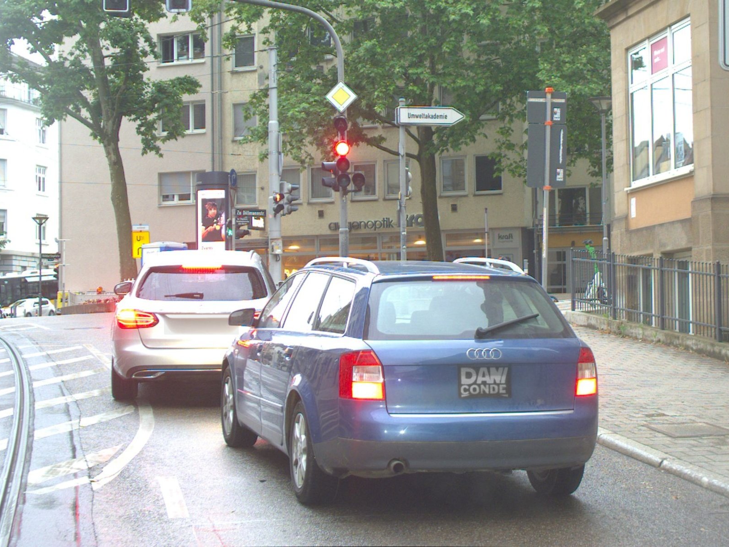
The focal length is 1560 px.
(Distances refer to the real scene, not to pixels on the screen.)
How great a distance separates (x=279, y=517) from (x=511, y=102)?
42525 mm

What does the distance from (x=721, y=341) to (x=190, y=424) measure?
9.06 metres

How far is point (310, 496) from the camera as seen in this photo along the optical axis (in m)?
9.09

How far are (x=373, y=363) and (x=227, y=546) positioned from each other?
129cm

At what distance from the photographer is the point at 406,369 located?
852 cm

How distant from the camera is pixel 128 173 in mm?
68607

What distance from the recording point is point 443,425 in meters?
8.48

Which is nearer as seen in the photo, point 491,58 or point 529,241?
point 491,58

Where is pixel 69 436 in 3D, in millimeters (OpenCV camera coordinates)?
(-2375, 1302, 12547)

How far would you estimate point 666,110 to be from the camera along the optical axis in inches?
917

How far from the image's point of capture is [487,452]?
8.49 meters

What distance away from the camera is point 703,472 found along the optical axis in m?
10.4

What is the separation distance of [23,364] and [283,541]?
12067mm

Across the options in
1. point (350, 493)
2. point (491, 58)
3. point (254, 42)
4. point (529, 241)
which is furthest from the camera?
point (529, 241)

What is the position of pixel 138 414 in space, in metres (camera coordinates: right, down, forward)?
(-2.06, 1.28, 14.24)

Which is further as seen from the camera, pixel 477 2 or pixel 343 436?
pixel 477 2

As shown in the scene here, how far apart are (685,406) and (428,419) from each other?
20.3 feet

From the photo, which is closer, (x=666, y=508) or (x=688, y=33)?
(x=666, y=508)

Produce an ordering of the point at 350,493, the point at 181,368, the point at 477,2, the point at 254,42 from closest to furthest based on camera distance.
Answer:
the point at 350,493 → the point at 181,368 → the point at 477,2 → the point at 254,42

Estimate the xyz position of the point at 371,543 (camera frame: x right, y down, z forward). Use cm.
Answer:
(4, 144, 838)

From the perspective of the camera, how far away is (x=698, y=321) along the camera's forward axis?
22540mm

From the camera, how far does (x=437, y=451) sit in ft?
27.8

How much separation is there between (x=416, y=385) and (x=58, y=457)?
374 centimetres
